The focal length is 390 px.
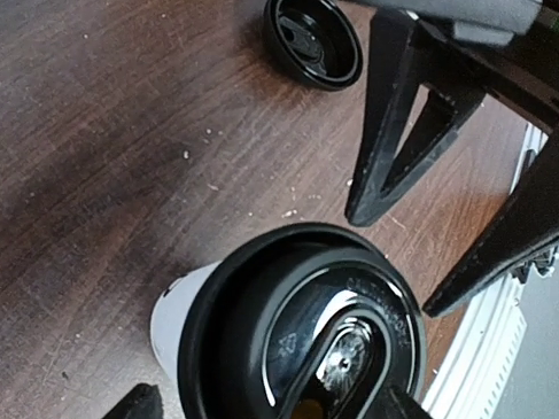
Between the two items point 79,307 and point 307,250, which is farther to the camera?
point 79,307

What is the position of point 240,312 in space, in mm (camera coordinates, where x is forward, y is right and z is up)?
(95, -10, -26)

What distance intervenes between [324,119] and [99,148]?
0.159 m

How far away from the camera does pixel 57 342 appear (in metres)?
0.165

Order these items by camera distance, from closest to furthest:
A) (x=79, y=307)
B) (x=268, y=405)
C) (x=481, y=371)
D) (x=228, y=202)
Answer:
(x=268, y=405)
(x=79, y=307)
(x=228, y=202)
(x=481, y=371)

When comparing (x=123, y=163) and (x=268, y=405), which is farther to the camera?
(x=123, y=163)

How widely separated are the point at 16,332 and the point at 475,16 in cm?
21.2

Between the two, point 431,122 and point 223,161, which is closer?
point 431,122

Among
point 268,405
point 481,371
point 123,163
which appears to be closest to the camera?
point 268,405

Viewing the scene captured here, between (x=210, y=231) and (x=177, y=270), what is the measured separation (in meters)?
0.030

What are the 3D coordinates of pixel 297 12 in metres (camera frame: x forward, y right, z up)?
(0.270, 0.015, 0.151)

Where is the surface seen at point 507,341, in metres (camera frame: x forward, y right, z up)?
(0.371, 0.261, -0.150)

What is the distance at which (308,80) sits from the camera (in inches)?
9.86

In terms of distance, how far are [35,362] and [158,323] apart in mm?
70

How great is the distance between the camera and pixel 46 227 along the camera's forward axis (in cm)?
17.2

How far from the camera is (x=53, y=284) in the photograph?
0.169 metres

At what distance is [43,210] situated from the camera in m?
0.172

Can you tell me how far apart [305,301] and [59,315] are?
0.454ft

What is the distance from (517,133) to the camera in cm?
46.7

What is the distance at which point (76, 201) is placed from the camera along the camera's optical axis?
18.2 cm

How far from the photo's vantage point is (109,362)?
0.177 metres

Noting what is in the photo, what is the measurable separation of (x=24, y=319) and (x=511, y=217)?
20.7cm

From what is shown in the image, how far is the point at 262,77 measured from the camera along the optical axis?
0.256m
